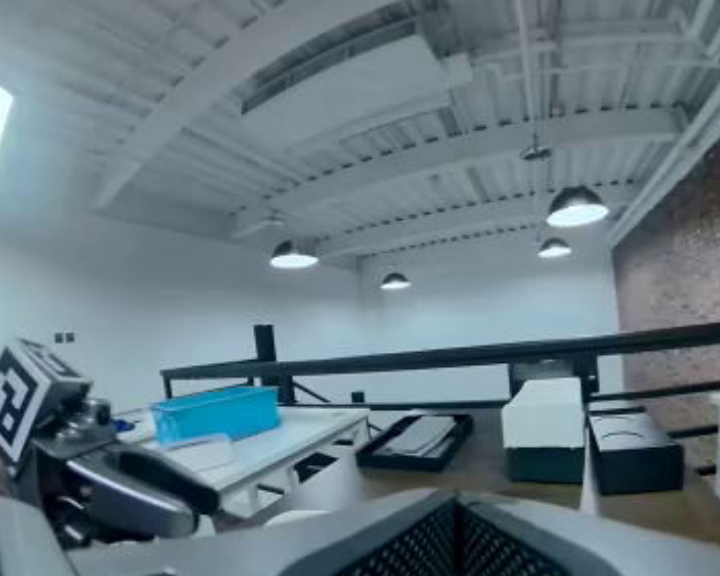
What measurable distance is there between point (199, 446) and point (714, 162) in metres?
3.87

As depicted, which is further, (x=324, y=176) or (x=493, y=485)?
(x=324, y=176)

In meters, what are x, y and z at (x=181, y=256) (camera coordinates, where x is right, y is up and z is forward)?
(-2.502, 0.481, 4.344)

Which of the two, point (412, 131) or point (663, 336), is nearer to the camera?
point (663, 336)

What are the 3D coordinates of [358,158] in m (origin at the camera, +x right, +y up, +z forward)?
(-0.059, 1.572, 3.774)

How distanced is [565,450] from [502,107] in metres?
3.23

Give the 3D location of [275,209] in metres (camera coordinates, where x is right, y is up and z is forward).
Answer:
(-1.218, 1.116, 4.559)

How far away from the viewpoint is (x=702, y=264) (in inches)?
74.03

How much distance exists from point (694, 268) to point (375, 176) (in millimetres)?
3785

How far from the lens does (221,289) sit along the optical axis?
4783 millimetres

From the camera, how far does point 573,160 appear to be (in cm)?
328.8

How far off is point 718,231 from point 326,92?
11.365ft

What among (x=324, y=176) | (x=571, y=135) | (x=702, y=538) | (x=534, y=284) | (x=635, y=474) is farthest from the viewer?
(x=534, y=284)

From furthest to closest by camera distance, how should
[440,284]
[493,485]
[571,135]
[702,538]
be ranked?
[440,284]
[571,135]
[493,485]
[702,538]

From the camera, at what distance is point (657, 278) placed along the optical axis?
9.720 ft

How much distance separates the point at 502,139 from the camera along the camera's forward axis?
294.4cm

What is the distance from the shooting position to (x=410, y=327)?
630.3cm

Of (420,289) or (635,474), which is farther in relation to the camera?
(420,289)

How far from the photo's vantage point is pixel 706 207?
1727mm

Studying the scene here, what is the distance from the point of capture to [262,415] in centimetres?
113.9

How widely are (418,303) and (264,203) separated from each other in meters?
3.42

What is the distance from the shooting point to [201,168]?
362.3 centimetres

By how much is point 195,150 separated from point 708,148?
4.98m
